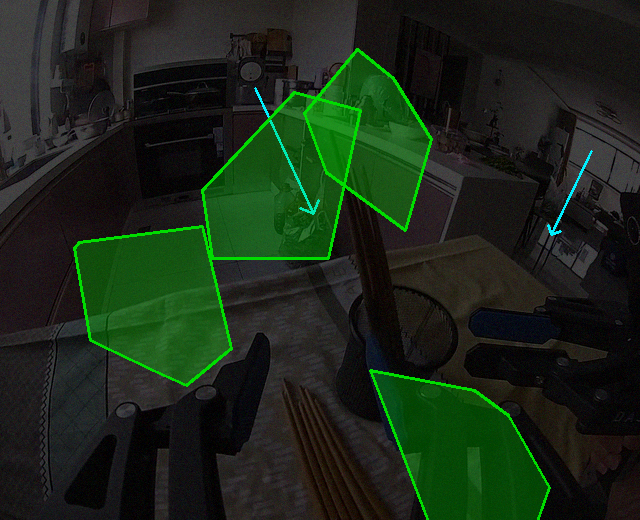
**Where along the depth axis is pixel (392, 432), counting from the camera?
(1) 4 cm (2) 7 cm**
2

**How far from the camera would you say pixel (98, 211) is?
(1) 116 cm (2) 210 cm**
1

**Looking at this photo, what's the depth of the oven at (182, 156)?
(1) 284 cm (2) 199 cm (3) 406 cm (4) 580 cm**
2

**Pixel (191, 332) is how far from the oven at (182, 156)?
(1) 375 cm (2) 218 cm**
2

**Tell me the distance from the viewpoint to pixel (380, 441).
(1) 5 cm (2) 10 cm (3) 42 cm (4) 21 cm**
4

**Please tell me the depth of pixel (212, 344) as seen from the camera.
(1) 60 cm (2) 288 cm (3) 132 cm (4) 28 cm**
4

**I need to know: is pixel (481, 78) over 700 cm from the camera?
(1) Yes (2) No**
2

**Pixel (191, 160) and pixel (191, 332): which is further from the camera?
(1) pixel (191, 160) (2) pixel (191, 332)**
1

